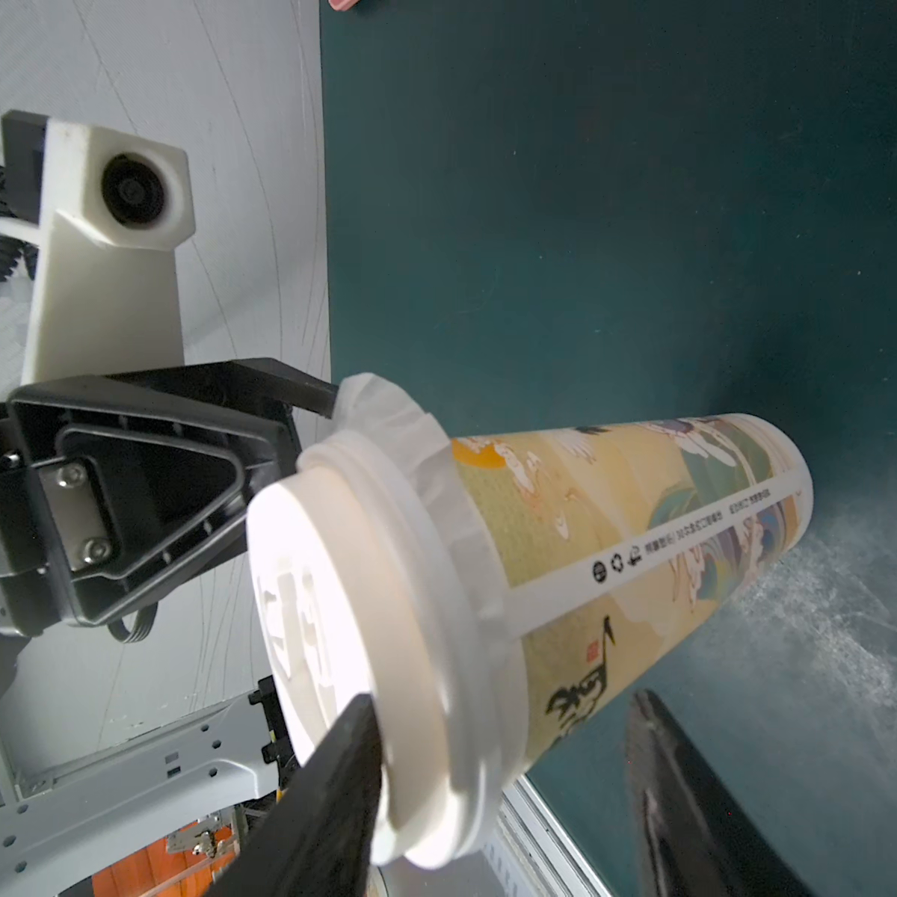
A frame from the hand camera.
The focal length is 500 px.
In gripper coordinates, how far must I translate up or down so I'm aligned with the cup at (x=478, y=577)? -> Move 0.025 meters up.
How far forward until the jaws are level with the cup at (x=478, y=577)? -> That'd be 0.011 meters.
